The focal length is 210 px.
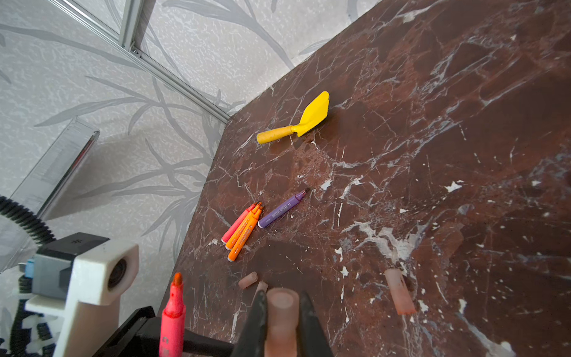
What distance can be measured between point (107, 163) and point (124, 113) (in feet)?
0.55

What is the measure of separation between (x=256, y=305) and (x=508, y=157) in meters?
0.25

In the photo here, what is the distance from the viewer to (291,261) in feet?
1.04

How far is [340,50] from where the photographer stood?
18.13 inches

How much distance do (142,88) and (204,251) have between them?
0.58 m

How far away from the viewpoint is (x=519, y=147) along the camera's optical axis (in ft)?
0.62

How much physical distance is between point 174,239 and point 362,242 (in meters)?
0.68

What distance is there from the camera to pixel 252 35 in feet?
1.92

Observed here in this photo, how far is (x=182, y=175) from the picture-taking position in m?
0.76

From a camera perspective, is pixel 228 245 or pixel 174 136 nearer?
pixel 228 245

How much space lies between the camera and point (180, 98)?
797 millimetres

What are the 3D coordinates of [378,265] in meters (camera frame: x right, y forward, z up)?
(0.102, 0.229, -0.090)

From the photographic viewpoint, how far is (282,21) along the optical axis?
0.54 metres

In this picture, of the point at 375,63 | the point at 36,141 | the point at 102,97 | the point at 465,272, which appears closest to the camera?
the point at 465,272

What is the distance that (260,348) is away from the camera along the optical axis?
0.06 meters

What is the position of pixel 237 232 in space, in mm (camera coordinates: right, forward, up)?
(-101, 431, -108)

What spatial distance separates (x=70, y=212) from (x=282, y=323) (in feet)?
2.45

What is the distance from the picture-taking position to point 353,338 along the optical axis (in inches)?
8.54

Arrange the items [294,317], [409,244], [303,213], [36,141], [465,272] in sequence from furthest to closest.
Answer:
[36,141] → [303,213] → [409,244] → [465,272] → [294,317]

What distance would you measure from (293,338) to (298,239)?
0.24m

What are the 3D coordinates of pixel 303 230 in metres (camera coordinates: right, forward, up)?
(0.028, 0.326, -0.077)

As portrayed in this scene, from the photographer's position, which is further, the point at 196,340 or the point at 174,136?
the point at 174,136
